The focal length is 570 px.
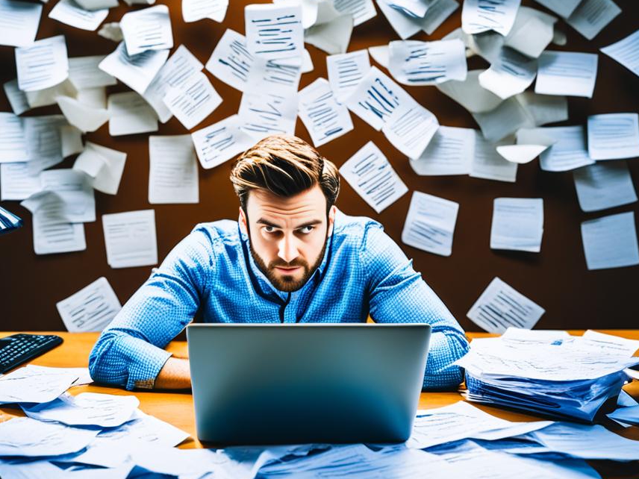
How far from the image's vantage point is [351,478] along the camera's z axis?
75cm

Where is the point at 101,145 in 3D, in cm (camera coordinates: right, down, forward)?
(-71, -31, 185)

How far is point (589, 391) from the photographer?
0.97 m

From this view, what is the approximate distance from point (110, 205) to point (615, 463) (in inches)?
62.5

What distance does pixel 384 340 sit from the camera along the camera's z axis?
768 mm

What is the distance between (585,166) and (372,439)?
1.41 meters

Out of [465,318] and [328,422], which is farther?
[465,318]

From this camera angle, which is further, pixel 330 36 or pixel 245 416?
pixel 330 36

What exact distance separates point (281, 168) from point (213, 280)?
368 millimetres

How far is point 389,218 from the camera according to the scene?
1.92m

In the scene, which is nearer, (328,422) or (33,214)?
(328,422)

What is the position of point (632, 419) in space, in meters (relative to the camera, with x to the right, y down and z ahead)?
(0.52, 0.30, 0.97)

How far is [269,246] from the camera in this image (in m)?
1.34

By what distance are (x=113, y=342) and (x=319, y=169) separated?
613 millimetres

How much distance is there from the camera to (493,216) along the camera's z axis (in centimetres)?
192

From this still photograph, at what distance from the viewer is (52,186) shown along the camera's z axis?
1.84 m

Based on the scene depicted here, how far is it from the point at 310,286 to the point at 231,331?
765 mm

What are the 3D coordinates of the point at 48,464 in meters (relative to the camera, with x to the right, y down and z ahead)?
(-0.38, 0.32, 0.78)

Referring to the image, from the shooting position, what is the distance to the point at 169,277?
1.39 m

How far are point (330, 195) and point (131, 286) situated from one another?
2.81 feet

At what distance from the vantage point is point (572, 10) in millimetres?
1861
